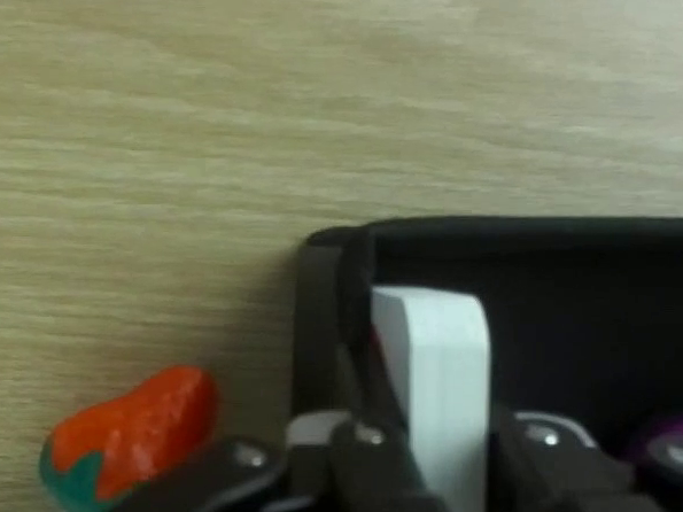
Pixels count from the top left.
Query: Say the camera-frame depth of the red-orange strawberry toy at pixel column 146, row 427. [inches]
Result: Around 8.0 inches.
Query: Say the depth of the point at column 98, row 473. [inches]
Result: Around 7.6 inches.
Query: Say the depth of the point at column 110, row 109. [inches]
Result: Around 8.9 inches.
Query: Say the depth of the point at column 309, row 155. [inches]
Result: Around 9.3 inches.
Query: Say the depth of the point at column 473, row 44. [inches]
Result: Around 9.6 inches.
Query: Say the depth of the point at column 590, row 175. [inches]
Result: Around 9.9 inches.
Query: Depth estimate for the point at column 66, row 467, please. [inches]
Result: The camera is 7.7 inches from the point at column 66, row 467.
